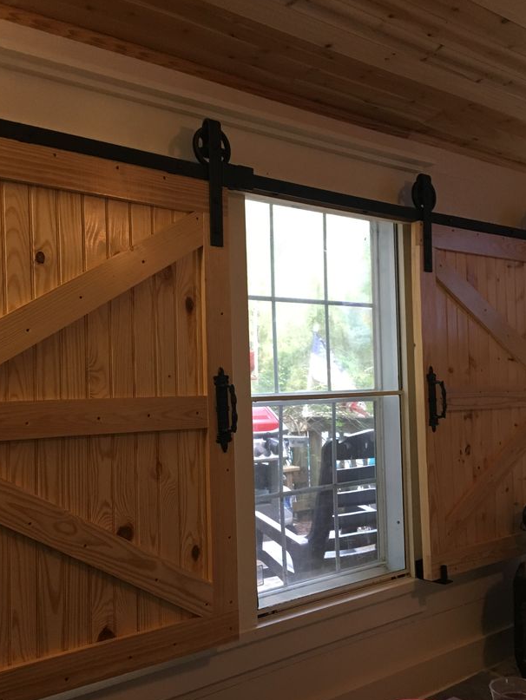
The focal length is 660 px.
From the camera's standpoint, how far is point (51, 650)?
1.94m

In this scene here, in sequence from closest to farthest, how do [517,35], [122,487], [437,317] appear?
[122,487]
[517,35]
[437,317]

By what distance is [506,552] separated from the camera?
3.32 m

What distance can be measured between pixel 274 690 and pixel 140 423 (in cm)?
126

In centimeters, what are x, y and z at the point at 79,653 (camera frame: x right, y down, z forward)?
(-56, 92, 196)

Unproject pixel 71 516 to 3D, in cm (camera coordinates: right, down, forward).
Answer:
(-59, 51, 199)

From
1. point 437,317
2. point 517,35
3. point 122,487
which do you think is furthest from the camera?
point 437,317

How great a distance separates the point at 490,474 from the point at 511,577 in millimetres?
784

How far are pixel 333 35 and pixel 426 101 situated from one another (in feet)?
2.54

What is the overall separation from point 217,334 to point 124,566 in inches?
33.5

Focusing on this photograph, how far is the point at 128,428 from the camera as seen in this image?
213 cm

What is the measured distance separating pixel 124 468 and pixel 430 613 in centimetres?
187

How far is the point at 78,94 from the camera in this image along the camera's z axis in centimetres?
223

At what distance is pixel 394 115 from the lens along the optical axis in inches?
126

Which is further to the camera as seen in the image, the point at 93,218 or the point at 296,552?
the point at 296,552

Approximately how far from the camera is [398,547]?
3110mm

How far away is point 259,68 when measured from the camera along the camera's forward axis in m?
2.69

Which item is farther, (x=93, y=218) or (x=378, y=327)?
(x=378, y=327)

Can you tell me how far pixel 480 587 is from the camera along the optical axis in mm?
3438

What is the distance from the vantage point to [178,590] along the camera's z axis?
2.18m

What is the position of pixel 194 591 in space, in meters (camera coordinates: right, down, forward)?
(-0.23, 0.82, 2.21)

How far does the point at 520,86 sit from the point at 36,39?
2023mm
